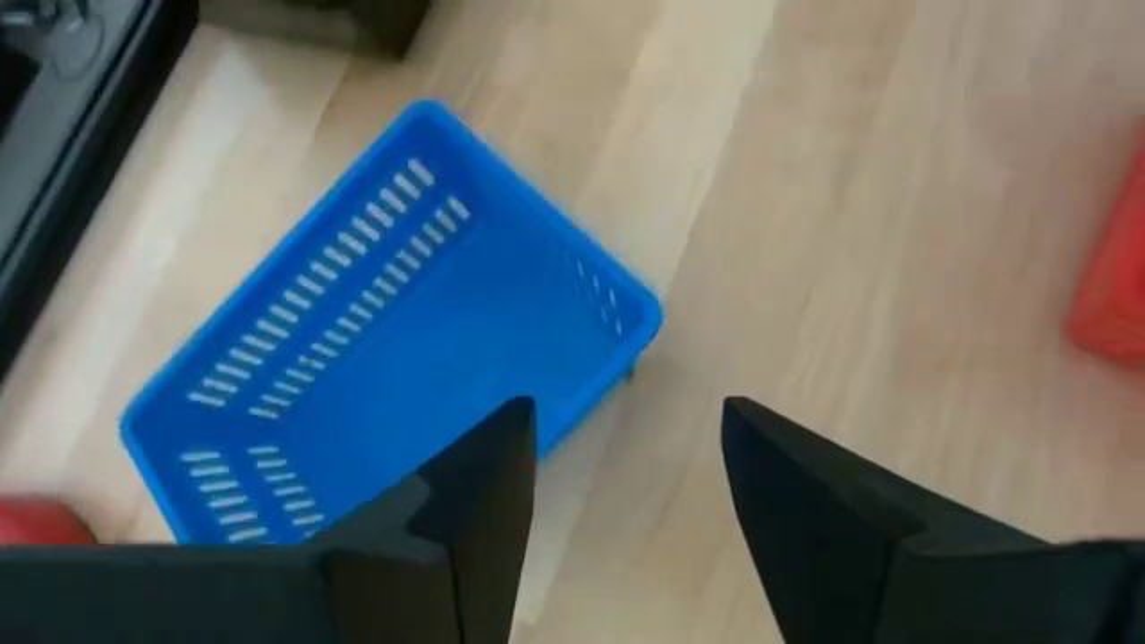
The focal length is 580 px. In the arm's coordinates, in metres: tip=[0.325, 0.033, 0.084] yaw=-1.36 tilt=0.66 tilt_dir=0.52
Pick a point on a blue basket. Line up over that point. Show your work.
Blue basket: at (435, 303)
Where the gripper would land: (673, 457)
Error right in the image ≈ -0.093 m
Error up in the image ≈ 0.063 m
Image right, in the arm's axes = (cos(yaw), sin(yaw)) = (cos(-1.36), sin(-1.36)) = (0.209, -0.978)
Image up, in the arm's axes = (-sin(yaw), cos(yaw)) = (0.978, 0.209)
Move = error right × image right + error up × image up = -0.093 × (0.209, -0.978) + 0.063 × (0.978, 0.209) = (0.042, 0.104) m
Target = tip + move = (0.325, 0.033) + (0.042, 0.104) = (0.367, 0.137) m
Distance to move = √(0.042² + 0.104²) = 0.112 m
Lined up before moving (within 0.02 m)? 0.112 ≥ 0.02, so no
